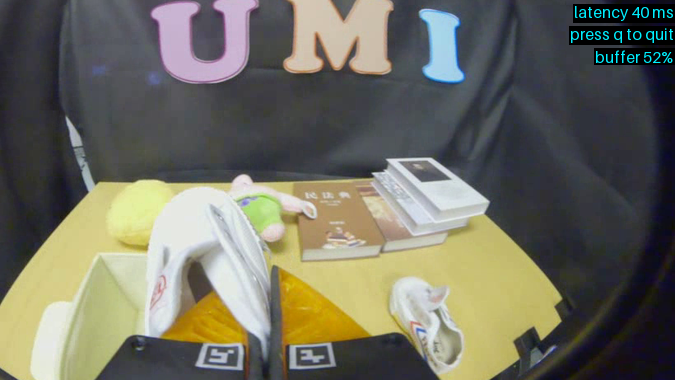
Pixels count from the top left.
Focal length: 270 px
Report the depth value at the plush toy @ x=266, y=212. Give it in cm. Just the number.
49.8
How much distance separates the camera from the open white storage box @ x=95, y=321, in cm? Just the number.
17.4
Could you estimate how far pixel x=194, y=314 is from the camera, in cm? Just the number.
8.8
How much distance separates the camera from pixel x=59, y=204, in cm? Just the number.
49.6
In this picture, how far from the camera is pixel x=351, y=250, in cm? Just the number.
53.5
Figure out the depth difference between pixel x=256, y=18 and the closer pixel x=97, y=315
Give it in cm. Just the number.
41.8
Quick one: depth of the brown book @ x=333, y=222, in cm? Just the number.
59.5
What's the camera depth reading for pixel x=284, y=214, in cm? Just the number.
64.0
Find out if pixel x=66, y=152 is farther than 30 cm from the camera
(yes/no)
Yes.
